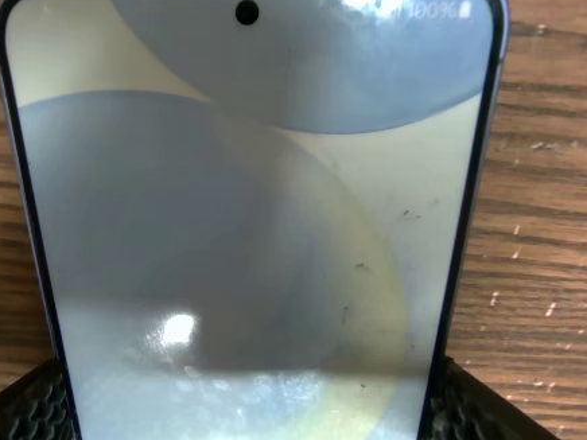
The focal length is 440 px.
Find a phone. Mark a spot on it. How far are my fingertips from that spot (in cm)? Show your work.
Where the fingertips would meet: pixel (228, 385), depth ≈ 9.5 cm
Phone: pixel (251, 121), depth ≈ 6.9 cm
Ahead = object depth − fingertip depth = 6.9 − 9.5 = -2.6 cm
Right of the fingertips ≈ 0.4 cm
Down from the fingertips ≈ -5.1 cm
Total distance = √(ahead² + right² + down²) = √((-2.6)² + 0.4² + (-5.1)²) = 5.7 cm
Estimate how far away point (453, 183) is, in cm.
7.3
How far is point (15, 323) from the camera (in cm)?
9.2
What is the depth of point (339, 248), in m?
0.077
